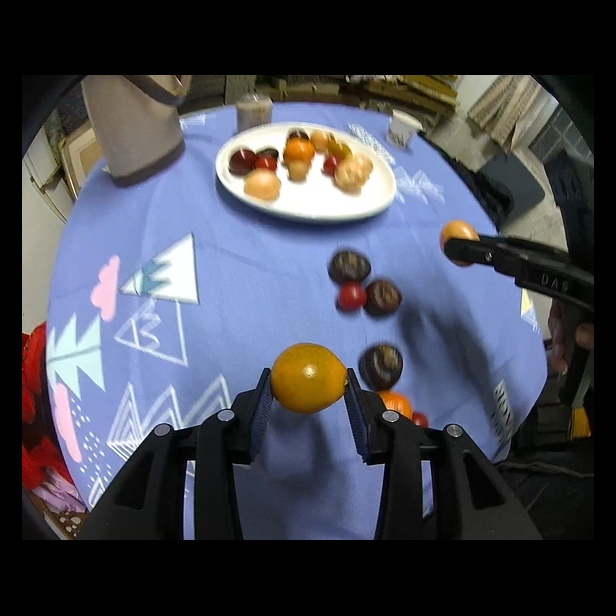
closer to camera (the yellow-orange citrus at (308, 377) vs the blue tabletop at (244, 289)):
The yellow-orange citrus
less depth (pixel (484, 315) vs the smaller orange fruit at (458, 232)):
The smaller orange fruit at (458, 232)
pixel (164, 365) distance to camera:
17.5 cm
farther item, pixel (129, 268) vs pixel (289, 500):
Pixel (129, 268)
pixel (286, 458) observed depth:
16.9 cm
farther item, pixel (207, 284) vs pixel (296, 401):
Pixel (207, 284)
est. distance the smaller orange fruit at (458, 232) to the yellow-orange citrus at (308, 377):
15.8 cm
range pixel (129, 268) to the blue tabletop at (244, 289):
15.5 cm
